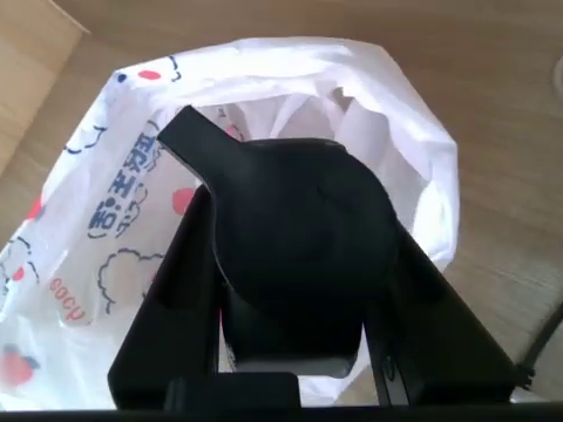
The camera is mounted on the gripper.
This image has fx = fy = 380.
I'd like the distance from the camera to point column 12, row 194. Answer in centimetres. 49.4
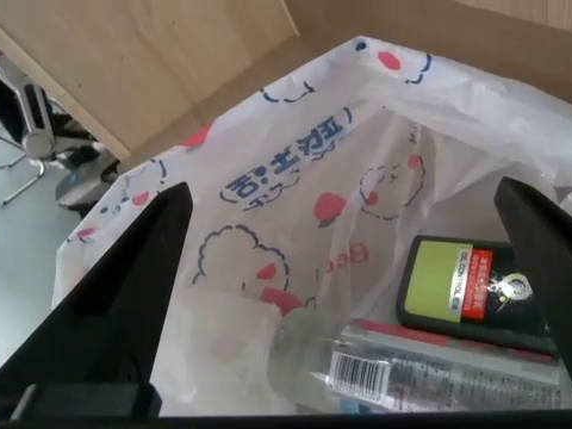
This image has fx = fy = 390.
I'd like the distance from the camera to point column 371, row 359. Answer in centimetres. 20.7
